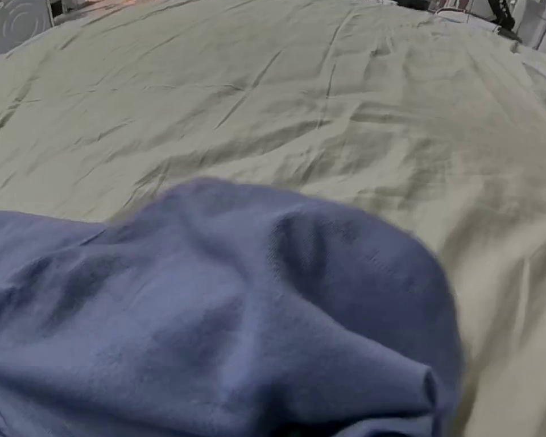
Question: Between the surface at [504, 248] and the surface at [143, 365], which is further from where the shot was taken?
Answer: surface at [504, 248]

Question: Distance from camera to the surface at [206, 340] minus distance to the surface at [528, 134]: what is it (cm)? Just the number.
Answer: -17

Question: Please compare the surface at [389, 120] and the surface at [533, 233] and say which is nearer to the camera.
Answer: surface at [533, 233]

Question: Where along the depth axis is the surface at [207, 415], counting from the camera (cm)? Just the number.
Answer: 10

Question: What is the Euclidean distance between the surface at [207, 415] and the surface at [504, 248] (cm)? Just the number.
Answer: 20

